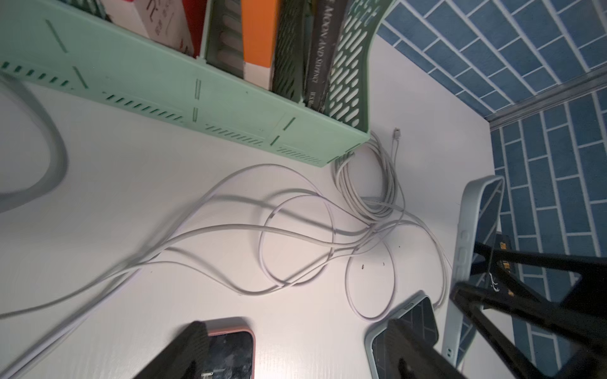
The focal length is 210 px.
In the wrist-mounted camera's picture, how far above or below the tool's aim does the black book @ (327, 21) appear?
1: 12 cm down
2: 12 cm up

2: 12 cm up

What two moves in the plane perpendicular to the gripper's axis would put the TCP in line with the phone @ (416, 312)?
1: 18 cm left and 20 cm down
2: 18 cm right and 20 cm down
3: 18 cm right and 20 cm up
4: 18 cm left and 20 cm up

2: 18 cm right and 20 cm down

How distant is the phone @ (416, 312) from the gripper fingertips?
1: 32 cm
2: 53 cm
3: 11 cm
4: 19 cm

1: 32 cm

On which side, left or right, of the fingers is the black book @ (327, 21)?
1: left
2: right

2: right

